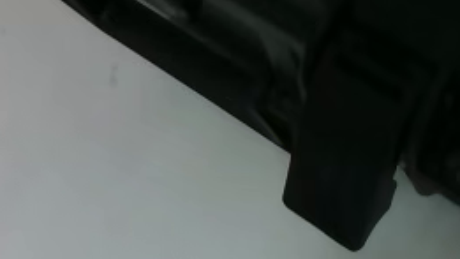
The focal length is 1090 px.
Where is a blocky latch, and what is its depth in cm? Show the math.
Position in the image: (342, 152)
Opposite edges: (300, 117), (401, 153)
Span in the image = √((401 − 300)² + (153 − 117)²) = 107 px
Real span ≈ 2.4 cm
Distance from the camera = focal length × real span / span in the image = 1090 × 2.4 / 107 = 24.4 cm
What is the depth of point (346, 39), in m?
0.23
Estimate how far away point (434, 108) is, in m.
0.23
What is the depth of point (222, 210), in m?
0.35
